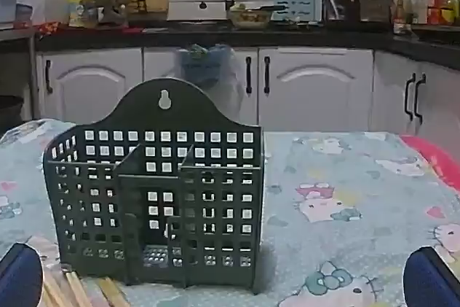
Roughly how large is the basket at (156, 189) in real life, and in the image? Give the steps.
Real size ≈ 17.7 cm
Opposite edges: (148, 281), (158, 79)
Size in pixels = sqrt((158 - 148)^2 + (281 - 79)^2) = 202 px
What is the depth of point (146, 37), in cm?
155.7
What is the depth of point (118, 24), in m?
1.95
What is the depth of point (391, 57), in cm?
131.8
